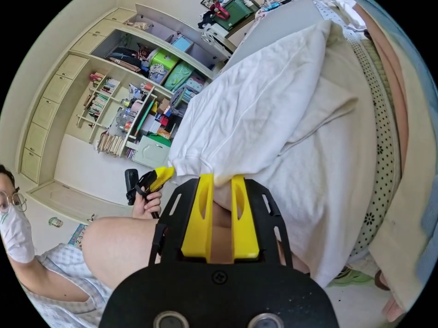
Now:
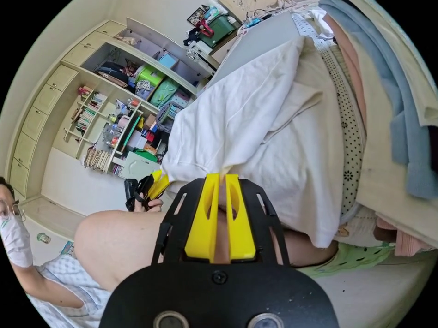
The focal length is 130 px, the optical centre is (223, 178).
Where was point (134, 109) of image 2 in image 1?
[147, 93]
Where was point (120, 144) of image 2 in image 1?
[134, 128]
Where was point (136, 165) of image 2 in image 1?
[149, 149]
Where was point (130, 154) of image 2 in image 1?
[144, 138]
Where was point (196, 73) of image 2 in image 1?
[212, 56]
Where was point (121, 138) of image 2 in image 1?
[134, 123]
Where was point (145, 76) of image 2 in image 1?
[159, 60]
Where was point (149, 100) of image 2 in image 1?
[163, 84]
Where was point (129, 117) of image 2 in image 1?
[143, 101]
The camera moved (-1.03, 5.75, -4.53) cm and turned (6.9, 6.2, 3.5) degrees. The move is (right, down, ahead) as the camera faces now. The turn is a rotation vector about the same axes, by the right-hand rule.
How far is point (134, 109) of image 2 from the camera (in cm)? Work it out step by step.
In image 1: (147, 93)
Lens distortion: too large to triangulate
Depth by eye ~ 207.0 cm
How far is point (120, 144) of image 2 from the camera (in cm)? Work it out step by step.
In image 1: (134, 128)
Lens distortion: too large to triangulate
Depth by eye ~ 199.0 cm
